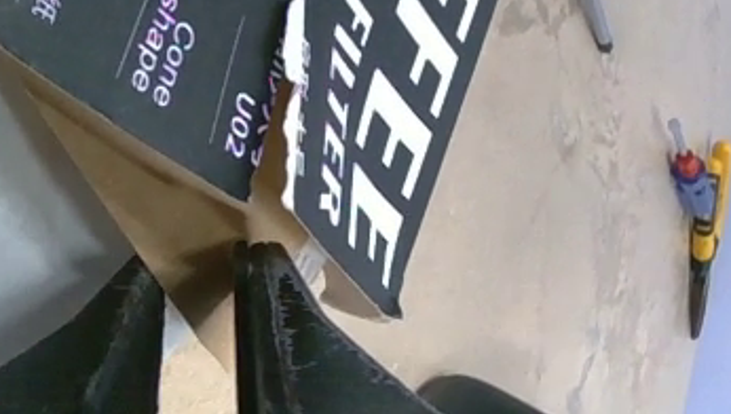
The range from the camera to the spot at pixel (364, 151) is 0.15 m.
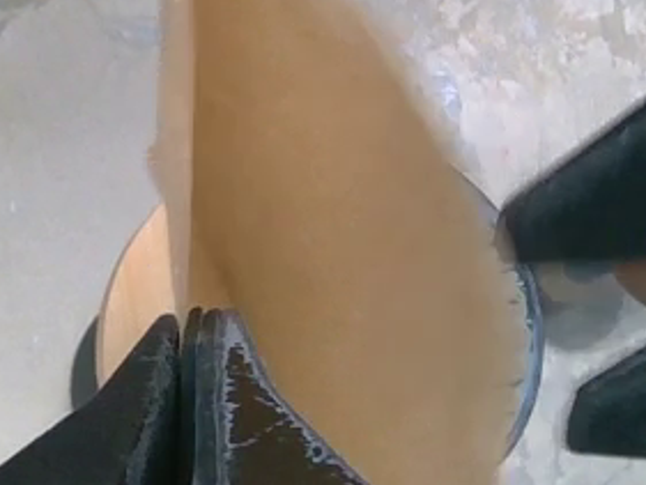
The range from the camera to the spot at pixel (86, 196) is 0.43 m.
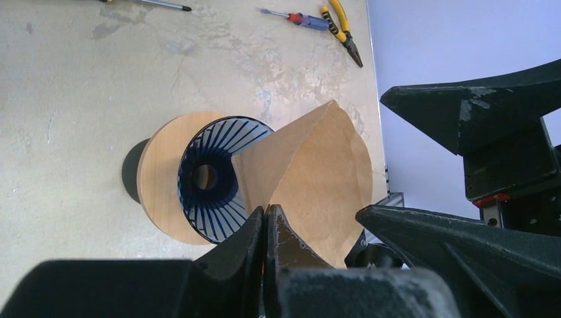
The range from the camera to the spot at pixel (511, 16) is 0.53 m.
